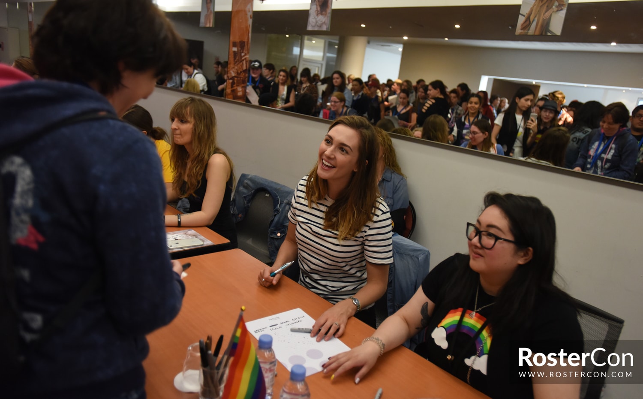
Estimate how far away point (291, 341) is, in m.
1.308
